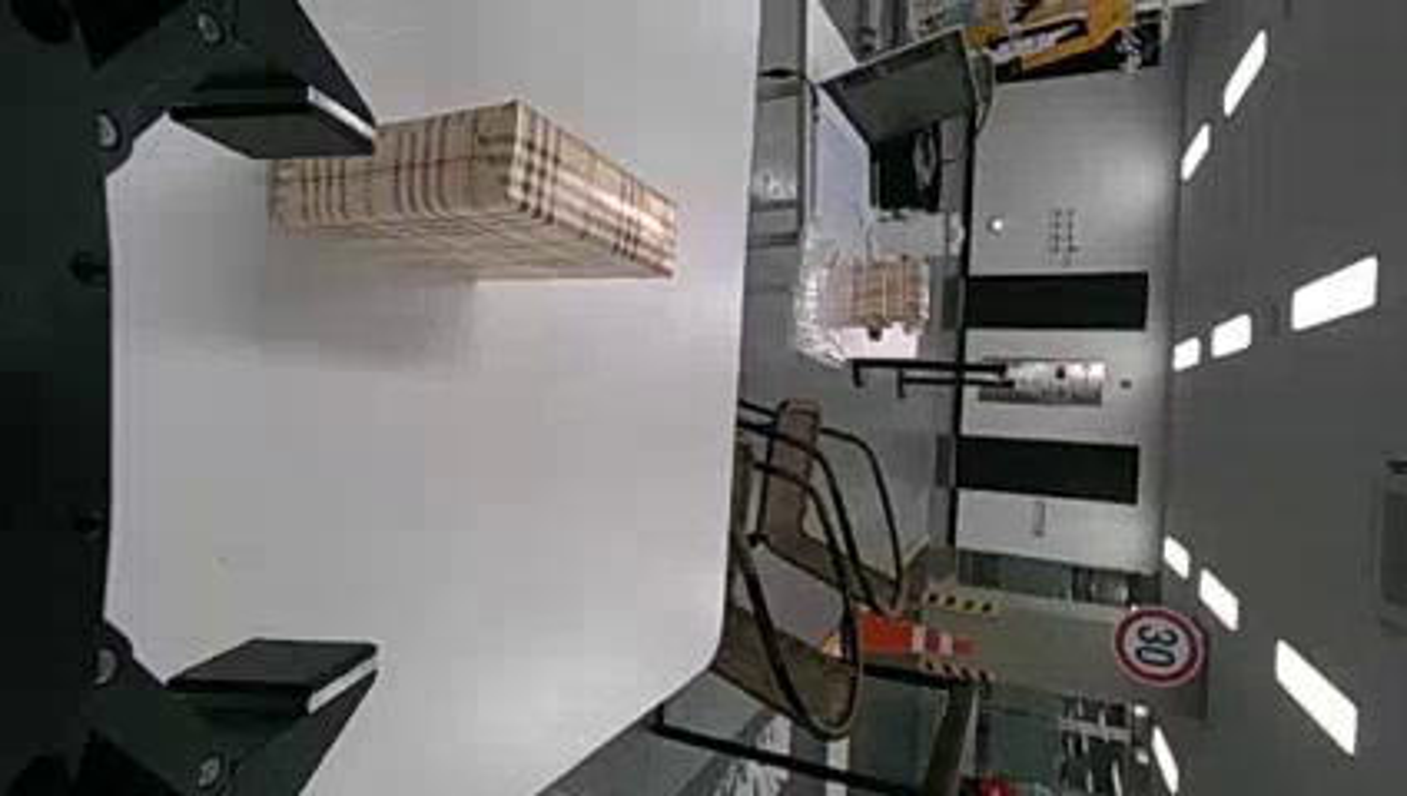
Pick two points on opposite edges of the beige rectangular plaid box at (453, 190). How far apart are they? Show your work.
Real size ~ 13.3 cm
Edge pixels: (270, 190), (655, 190)
Size in pixels = 655 - 270 = 385 px
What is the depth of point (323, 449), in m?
0.272
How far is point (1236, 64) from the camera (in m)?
6.847
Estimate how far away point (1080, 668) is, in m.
7.075
